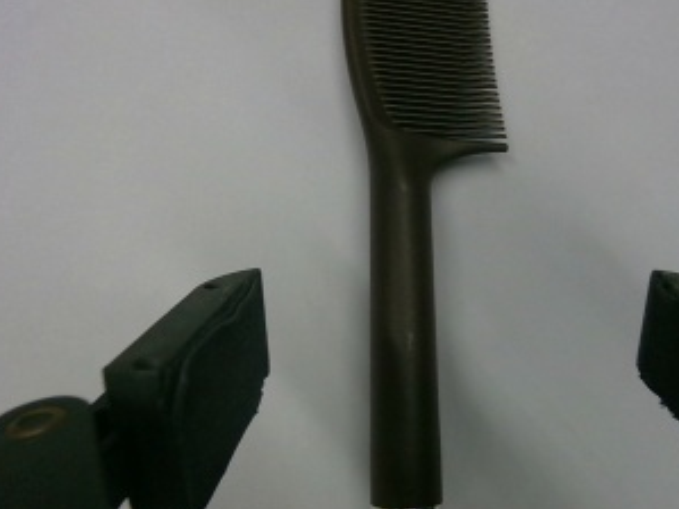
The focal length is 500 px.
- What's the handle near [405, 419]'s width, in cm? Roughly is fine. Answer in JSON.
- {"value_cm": 2}
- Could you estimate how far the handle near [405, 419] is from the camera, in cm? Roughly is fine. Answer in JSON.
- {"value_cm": 13}
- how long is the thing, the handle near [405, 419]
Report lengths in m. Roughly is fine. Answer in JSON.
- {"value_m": 0.10}
